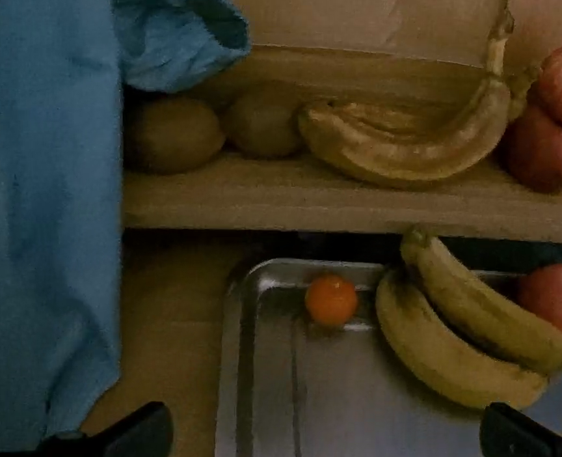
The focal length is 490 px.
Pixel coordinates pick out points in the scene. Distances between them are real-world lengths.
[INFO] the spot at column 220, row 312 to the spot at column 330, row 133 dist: 13.3 cm.
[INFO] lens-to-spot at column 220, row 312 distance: 30.9 cm.
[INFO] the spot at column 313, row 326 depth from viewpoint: 30.2 cm.
